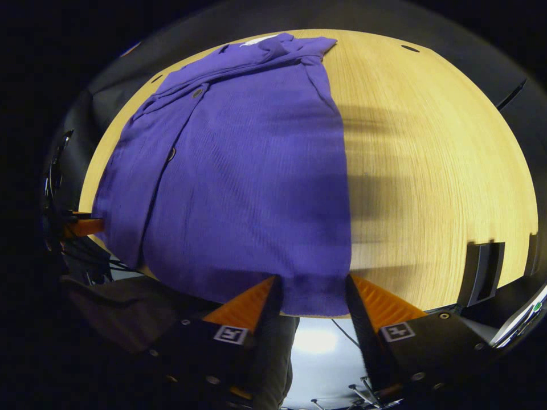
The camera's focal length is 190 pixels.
Input: Let me know the depth of the garment at pixel (240, 171). If something is missing from the image, reply "N/A".
Output: Around 15.2 cm
